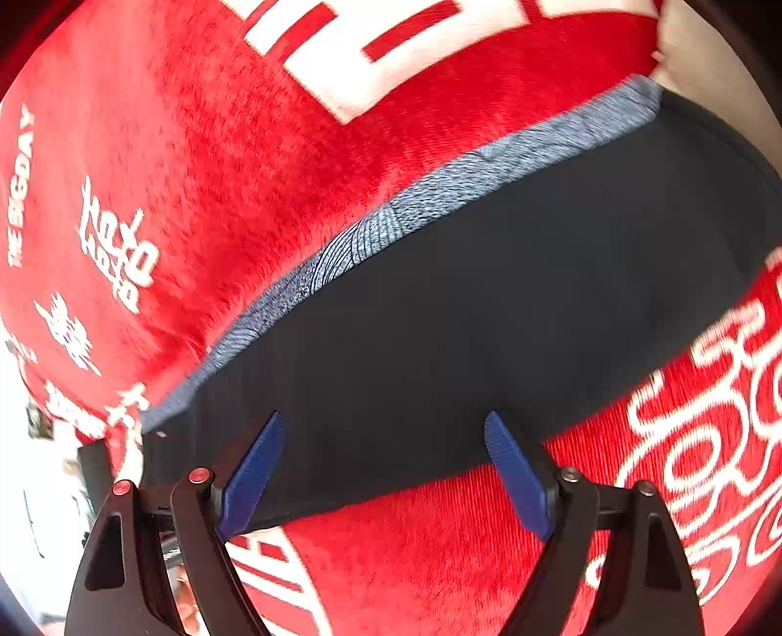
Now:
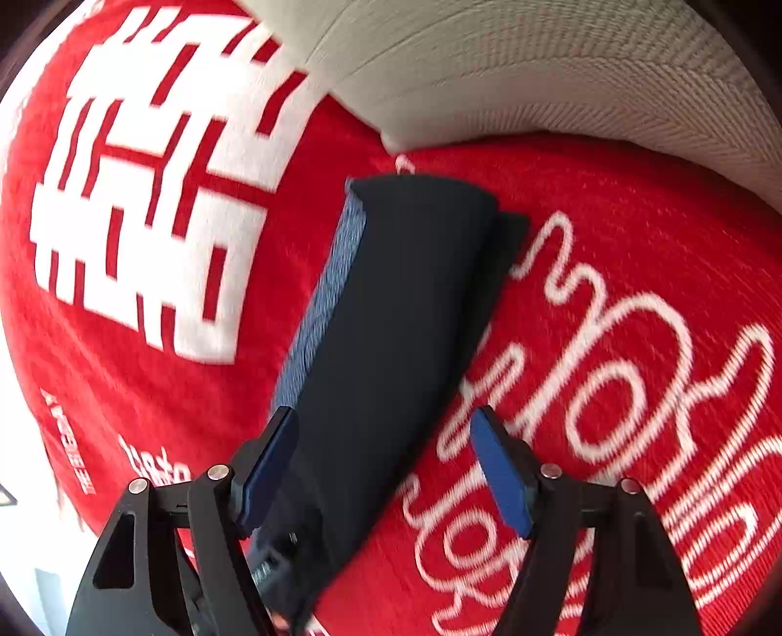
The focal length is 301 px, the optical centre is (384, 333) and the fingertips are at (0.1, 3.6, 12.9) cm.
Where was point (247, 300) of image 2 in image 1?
[429, 70]
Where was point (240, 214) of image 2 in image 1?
[505, 2]
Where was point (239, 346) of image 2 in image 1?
[374, 109]
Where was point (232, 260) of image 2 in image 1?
[455, 26]
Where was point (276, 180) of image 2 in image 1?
[558, 12]
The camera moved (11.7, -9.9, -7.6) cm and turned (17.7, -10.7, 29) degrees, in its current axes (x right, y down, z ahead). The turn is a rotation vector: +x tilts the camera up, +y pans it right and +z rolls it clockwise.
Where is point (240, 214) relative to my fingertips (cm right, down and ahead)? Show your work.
Match in image 1: (505, 2)
Lens distortion: large, but it has little effect on this depth
Corrected for the turn = (505, 2) rotated by (-17.7, 10.7, -29) degrees = (409, 126)
Shift in x = 409 - 240 = 169 px
Pixels from centre = 409 - 384 = 25 px
Depth = (focal length * move right - pixels from centre * move ahead) / shift = (301 * 11.7 - 25 * (-7.6)) / 169 = (3521.7 - (-190)) / 169 = 3711.7 / 169 = 22.0 cm
Right of the camera ≈ -12.2 cm
Down from the camera ≈ -10.1 cm
From the fingertips = (right, down, depth) - fingertips = (-12.2, -10.1, 22.0) - (0.1, 3.6, 12.9) = (-12.3, -13.7, 9.1) cm
Would the fingertips close on that exact spot? no
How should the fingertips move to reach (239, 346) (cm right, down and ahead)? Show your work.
Match in image 1: (374, 109)
Lens distortion: large, but it has little effect on this depth
Corrected for the turn = (374, 109) rotated by (-17.7, 10.7, -29) degrees = (356, 243)
Shift in x = 356 - 239 = 117 px
Pixels from centre = 356 - 384 = -28 px
Depth = (focal length * move right - pixels from centre * move ahead) / shift = (301 * 11.7 - (-28) * (-7.6)) / 117 = (3521.7 - 212.8) / 117 = 3308.9 / 117 = 28.3 cm
Right of the camera ≈ -14.8 cm
Down from the camera ≈ 1.3 cm
From the fingertips = (right, down, depth) - fingertips = (-14.8, 1.3, 28.3) - (0.1, 3.6, 12.9) = (-14.9, -2.3, 15.4) cm
Would the fingertips close on that exact spot? no
